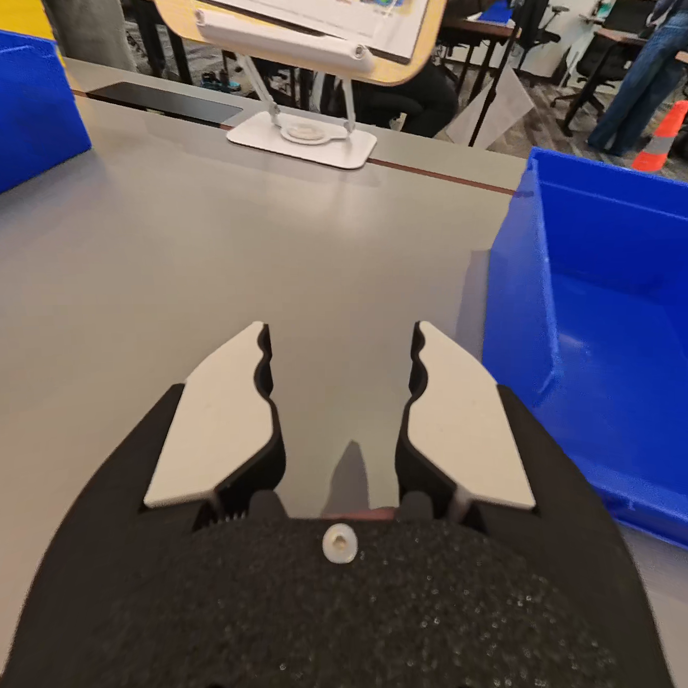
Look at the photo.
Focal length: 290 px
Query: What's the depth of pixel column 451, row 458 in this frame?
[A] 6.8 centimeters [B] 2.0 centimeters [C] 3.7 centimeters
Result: [A]
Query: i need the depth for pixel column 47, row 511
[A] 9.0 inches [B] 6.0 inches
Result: [B]
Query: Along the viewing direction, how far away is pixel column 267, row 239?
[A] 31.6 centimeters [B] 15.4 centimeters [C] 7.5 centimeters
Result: [A]
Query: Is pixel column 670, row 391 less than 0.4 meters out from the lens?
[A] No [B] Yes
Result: [B]
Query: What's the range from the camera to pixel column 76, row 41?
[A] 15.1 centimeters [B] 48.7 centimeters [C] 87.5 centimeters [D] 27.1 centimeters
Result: [C]
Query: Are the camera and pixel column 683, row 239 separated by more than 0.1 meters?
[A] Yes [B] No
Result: [A]
